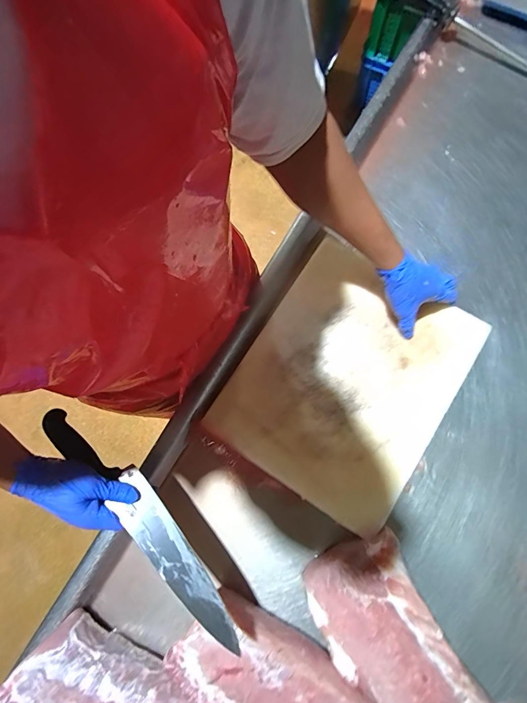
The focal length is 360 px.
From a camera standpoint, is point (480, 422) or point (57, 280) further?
point (480, 422)

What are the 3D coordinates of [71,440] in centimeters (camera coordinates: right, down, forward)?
(-25.2, 11.7, 46.7)

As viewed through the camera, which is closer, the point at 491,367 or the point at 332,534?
the point at 332,534

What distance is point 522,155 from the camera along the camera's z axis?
0.654m

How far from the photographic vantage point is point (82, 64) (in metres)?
0.144

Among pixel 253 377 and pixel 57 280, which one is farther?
pixel 253 377

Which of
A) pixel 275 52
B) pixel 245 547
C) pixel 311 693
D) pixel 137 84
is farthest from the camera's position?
pixel 245 547

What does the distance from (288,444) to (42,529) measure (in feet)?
4.430

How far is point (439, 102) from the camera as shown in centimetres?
69.7

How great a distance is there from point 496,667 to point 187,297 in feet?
2.143

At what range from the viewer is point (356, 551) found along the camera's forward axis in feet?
1.579

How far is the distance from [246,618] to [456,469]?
1.212 ft

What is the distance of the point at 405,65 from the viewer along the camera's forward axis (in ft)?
2.246

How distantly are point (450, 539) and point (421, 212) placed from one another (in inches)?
21.24

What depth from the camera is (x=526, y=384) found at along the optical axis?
1.870 feet

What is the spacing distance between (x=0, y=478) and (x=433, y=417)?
56.2 cm

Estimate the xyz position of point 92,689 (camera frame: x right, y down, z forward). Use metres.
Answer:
(-0.213, 0.420, 0.444)

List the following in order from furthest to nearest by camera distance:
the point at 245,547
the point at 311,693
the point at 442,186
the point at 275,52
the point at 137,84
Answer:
the point at 442,186
the point at 245,547
the point at 311,693
the point at 275,52
the point at 137,84

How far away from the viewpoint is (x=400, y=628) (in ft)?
1.485

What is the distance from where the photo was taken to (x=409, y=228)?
25.26 inches

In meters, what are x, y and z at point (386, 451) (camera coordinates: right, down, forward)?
(0.182, 0.148, 0.530)

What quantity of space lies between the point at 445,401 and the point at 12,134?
1.886ft

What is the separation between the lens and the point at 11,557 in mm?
1368
